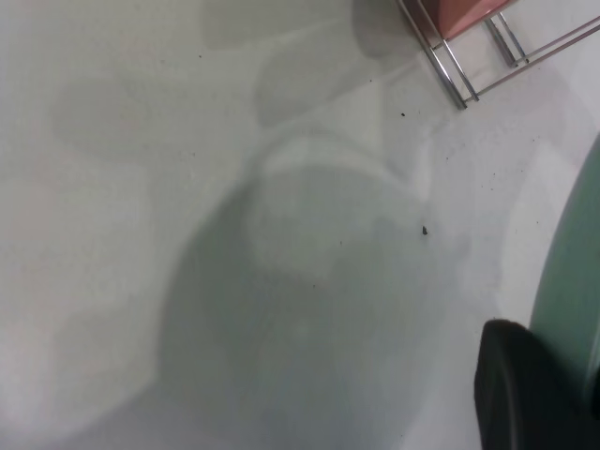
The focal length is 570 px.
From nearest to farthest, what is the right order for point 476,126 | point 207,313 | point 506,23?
point 207,313, point 476,126, point 506,23

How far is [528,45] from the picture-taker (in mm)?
424

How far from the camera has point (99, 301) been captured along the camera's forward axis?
0.594 ft

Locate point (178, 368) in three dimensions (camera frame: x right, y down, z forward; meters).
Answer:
(-0.042, 0.046, 0.192)

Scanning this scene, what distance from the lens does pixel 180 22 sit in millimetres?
228

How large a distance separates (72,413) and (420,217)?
188 mm

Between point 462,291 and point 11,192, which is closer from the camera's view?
point 11,192

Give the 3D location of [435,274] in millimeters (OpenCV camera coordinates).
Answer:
(65, 21, 290)

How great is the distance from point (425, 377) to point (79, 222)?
0.548 feet

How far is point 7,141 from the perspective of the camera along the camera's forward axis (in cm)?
17.6

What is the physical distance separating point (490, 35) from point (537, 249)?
0.148m

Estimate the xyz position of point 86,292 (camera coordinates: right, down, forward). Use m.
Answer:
(-0.068, 0.019, 0.179)

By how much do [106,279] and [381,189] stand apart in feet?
0.469

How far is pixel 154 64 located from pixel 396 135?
132mm

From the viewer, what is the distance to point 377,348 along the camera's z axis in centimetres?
25.2

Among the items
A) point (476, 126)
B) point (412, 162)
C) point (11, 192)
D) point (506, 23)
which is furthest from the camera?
point (506, 23)

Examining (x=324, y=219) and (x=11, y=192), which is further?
(x=324, y=219)

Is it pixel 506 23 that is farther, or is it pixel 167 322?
pixel 506 23

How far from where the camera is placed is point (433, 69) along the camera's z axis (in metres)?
0.336

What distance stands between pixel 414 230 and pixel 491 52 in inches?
6.61

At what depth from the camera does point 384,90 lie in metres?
0.301

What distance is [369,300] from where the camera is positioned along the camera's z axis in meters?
0.256

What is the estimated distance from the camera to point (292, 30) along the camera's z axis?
0.268 metres
